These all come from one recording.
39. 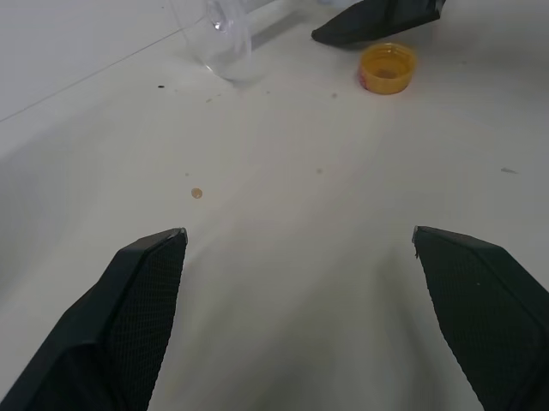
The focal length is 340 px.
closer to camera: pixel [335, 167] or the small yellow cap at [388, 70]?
pixel [335, 167]

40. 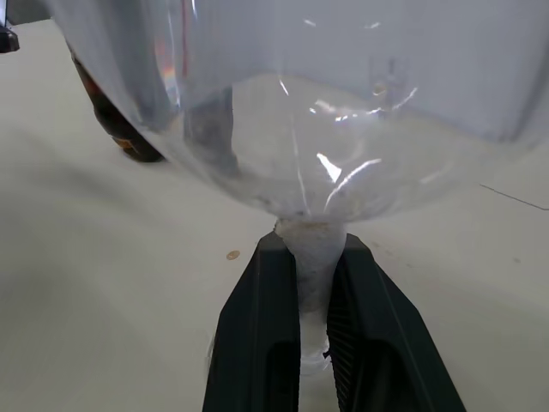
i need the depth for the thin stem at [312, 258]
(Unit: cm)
7.3 cm

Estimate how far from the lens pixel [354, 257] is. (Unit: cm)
7.5 cm

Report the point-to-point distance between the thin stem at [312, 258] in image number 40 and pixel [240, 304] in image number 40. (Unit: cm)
1.8 cm

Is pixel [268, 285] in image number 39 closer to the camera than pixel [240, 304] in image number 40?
no

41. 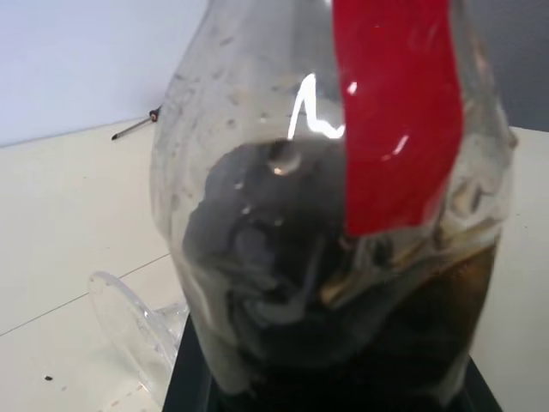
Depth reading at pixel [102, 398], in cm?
15.1 cm

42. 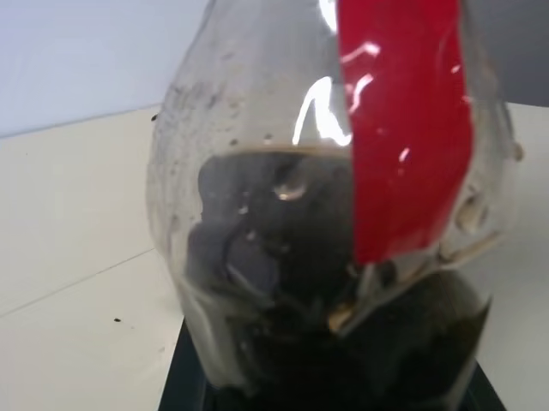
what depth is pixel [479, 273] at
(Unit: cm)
14.6 cm

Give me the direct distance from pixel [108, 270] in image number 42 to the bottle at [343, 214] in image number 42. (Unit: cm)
15.7 cm

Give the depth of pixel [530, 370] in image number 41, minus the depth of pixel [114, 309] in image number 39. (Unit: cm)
9.5 cm

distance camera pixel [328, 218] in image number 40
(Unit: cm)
7.2 cm

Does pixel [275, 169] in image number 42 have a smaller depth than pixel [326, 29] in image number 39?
yes

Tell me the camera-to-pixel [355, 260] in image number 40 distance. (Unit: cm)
7.4 cm

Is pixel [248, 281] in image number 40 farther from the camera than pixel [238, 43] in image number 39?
no

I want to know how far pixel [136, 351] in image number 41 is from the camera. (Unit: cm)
17.0 cm

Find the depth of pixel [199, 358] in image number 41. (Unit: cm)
6.3 cm

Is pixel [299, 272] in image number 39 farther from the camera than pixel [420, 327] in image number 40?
yes

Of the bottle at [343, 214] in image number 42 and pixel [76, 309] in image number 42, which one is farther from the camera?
pixel [76, 309] in image number 42

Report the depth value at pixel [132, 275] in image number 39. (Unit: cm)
6.9 cm

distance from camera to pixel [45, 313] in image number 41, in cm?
19.5 cm

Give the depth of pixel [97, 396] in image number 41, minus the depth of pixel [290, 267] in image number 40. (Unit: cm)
8.0 cm

